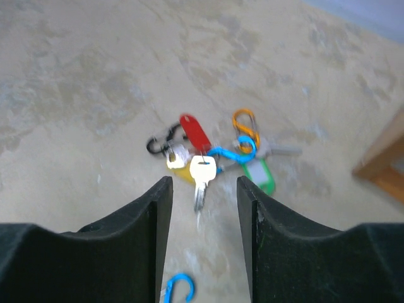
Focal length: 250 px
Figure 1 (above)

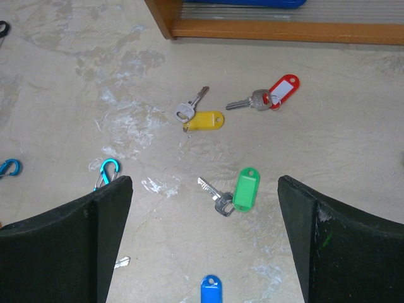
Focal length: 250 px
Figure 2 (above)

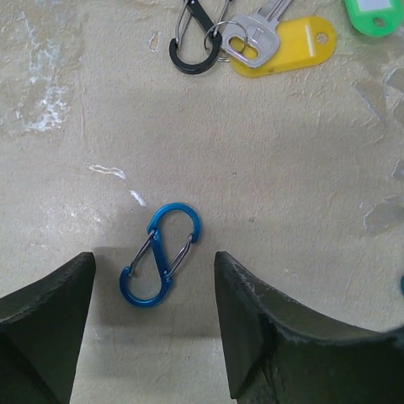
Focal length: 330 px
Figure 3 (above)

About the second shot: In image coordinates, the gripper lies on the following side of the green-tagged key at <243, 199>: left.
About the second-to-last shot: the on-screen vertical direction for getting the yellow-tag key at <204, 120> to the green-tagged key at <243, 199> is down
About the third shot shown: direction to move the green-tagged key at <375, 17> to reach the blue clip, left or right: left
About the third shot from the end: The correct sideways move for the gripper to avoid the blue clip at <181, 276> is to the right.
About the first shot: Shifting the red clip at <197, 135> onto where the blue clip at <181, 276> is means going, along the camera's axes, 1.2 cm left, 12.2 cm down and 4.5 cm back.
